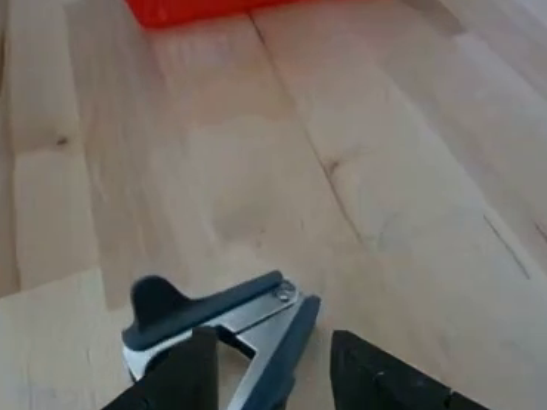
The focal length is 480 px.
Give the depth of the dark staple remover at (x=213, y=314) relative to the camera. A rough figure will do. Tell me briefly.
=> It's 5 inches away.
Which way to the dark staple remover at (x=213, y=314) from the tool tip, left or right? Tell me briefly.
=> It's left for the dark staple remover at (x=213, y=314).
